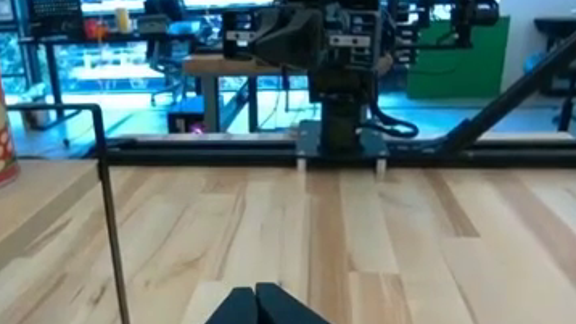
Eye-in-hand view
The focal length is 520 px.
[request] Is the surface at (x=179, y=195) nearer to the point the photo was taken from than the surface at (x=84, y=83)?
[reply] yes
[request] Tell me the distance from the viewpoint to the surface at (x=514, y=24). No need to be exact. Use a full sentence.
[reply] The camera sees the surface at (x=514, y=24) at a depth of 5.0 m.
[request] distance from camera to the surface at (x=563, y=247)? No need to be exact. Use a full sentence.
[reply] The camera sees the surface at (x=563, y=247) at a depth of 0.5 m.
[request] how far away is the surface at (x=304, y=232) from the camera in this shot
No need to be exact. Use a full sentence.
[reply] The surface at (x=304, y=232) sits 0.6 m from the camera.
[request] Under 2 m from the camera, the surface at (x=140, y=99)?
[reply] no
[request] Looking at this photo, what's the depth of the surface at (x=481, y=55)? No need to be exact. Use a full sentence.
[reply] The distance from the camera to the surface at (x=481, y=55) is 4.8 m.
